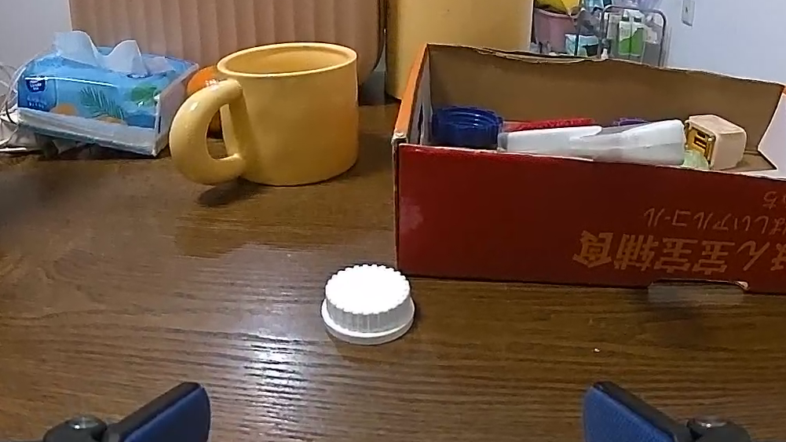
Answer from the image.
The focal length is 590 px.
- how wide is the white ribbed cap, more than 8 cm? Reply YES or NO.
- NO
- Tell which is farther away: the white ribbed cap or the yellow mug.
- the yellow mug
